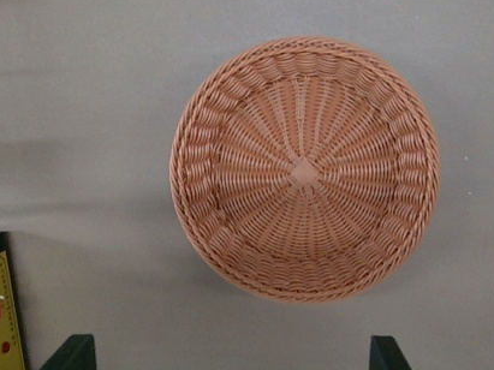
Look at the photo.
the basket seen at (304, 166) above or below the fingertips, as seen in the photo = above
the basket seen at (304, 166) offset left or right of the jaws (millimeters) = right 54
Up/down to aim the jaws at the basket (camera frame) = up
